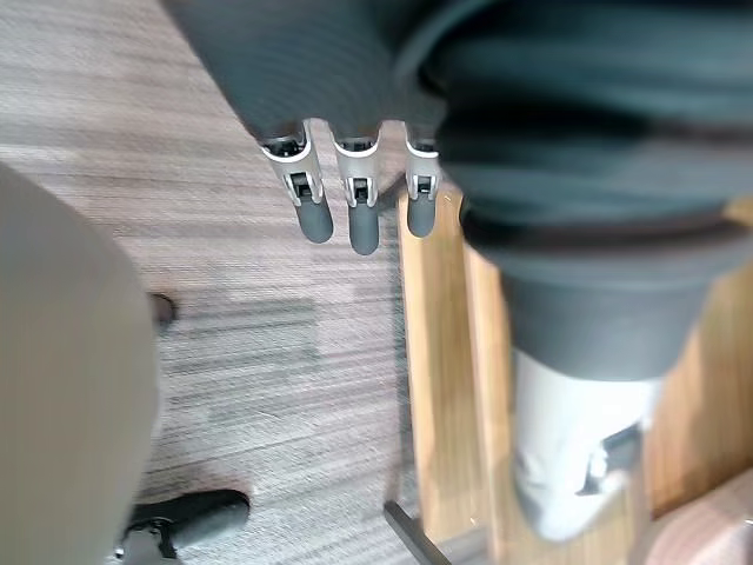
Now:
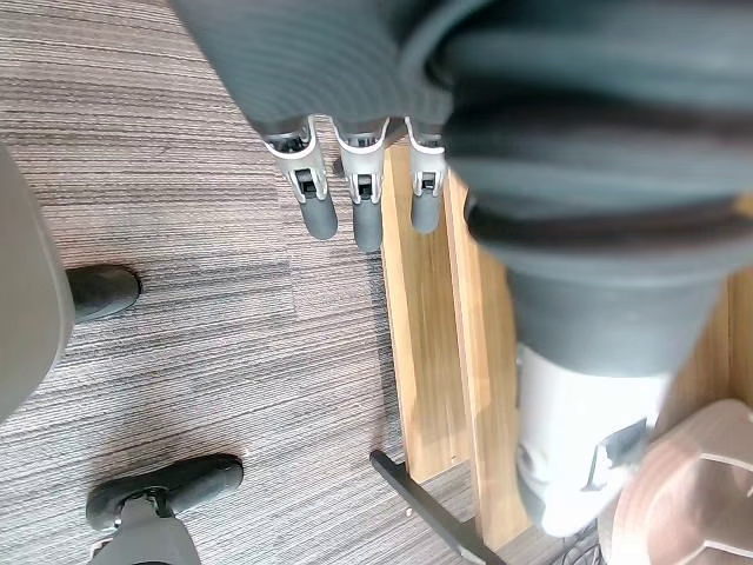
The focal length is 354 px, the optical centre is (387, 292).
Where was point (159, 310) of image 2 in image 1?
[187, 337]
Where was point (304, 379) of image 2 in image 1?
[319, 416]
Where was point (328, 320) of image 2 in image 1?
[348, 357]
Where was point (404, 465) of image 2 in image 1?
[418, 521]
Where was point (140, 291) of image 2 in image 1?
[173, 318]
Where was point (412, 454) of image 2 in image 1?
[427, 509]
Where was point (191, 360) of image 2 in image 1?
[210, 389]
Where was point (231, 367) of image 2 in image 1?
[247, 399]
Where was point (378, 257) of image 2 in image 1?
[401, 295]
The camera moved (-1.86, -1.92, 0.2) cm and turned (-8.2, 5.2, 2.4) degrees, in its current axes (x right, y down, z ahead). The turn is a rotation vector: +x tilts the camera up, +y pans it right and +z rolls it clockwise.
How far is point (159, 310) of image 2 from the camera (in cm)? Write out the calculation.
Same point in image 1: (187, 337)
Lens distortion: small
With the camera's turn undone = (187, 337) rotated by (8.2, -5.2, -2.4) degrees = (146, 297)
Disparity in x = 146 − 159 = -13 px
Pixels from centre = 146 − 387 = -241 px
Depth = (focal length × move right − pixels from centre × move ahead) / disparity = (354 × (-1.86) − (-241) × 0.2) / (-13) = (-658.44 − (-48.2)) / (-13) = -610.24 / (-13) = 46.9 cm
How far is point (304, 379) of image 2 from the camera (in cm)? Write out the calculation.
Same point in image 1: (319, 416)
Lens distortion: small
With the camera's turn undone = (319, 416) rotated by (8.2, -5.2, -2.4) degrees = (293, 367)
Disparity in y = 367 − 379 = -12 px
Pixels from centre = 367 − 292 = 75 px
Depth = (focal length × move down − pixels from centre × move ahead) / disparity = (354 × (-1.92) − 75 × 0.2) / (-12) = (-679.68 − 15) / (-12) = -694.68 / (-12) = 57.9 cm
